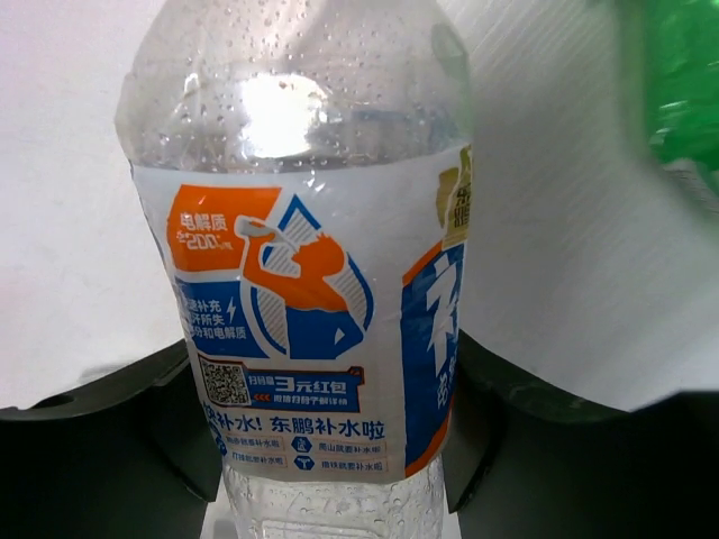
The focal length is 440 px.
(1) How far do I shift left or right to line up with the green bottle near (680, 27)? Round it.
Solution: Close to 9 cm to the right.
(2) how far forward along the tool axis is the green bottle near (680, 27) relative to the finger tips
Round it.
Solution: About 4 cm along the axis.
